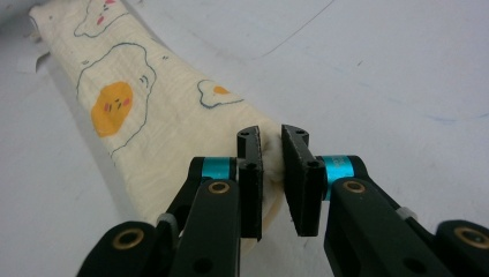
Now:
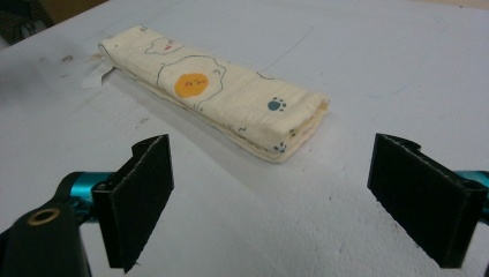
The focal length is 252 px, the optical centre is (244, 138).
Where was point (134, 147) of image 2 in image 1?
on the gripper
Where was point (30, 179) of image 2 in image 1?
out of view
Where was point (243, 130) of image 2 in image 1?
hidden
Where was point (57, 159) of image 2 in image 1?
out of view
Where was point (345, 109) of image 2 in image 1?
[387, 140]
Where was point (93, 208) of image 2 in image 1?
on the gripper
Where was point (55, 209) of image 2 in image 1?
on the gripper
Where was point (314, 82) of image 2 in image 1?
[344, 82]
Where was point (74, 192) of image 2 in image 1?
on the gripper
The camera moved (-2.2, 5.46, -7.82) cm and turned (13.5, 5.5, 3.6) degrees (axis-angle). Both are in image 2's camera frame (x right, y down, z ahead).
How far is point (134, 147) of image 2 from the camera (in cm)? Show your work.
Match in image 1: it moves with the camera, so can't triangulate
Depth ~ 9.0 cm
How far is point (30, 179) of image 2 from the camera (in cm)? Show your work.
Match in image 1: out of view, so can't triangulate
Depth ~ 22.3 cm
